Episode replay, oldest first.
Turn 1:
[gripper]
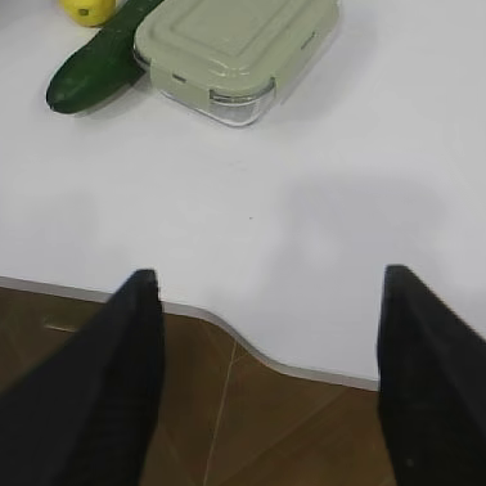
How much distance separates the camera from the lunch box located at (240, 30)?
41.0 cm
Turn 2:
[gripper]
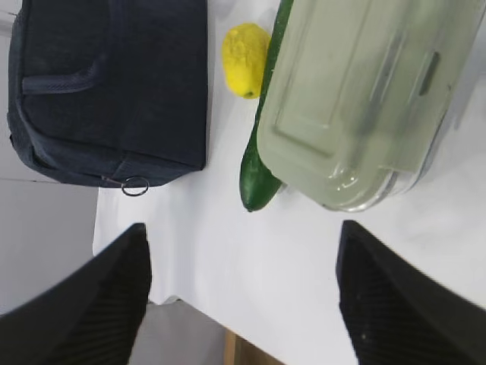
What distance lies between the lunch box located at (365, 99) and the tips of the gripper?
9.1 cm
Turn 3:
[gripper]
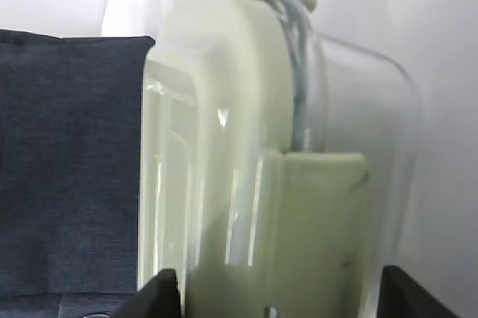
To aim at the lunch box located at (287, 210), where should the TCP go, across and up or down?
0.2 cm right, 3.7 cm up
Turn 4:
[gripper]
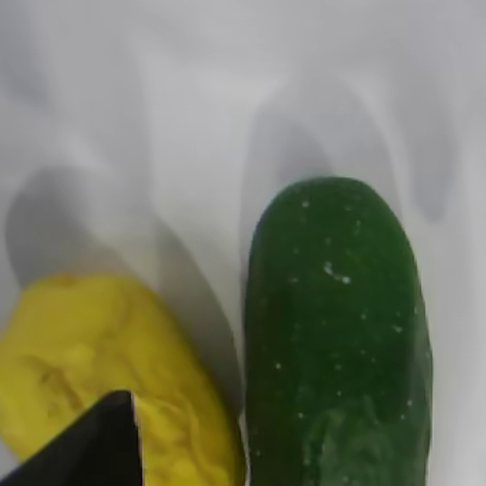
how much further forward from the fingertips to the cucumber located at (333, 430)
1.1 cm
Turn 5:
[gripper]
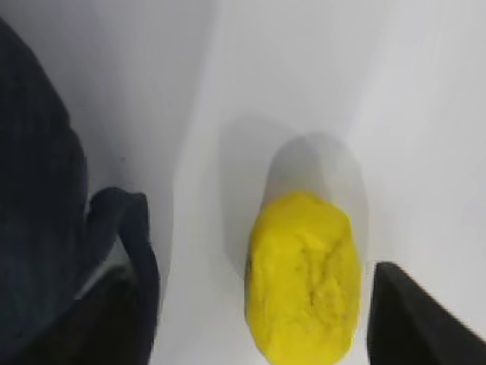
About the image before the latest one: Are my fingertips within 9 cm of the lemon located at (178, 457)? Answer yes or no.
yes
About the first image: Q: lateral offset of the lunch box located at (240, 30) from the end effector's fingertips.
1.1 cm left
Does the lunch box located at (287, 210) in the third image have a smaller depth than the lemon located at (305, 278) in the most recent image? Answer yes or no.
yes
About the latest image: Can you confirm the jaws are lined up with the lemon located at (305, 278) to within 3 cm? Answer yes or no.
no
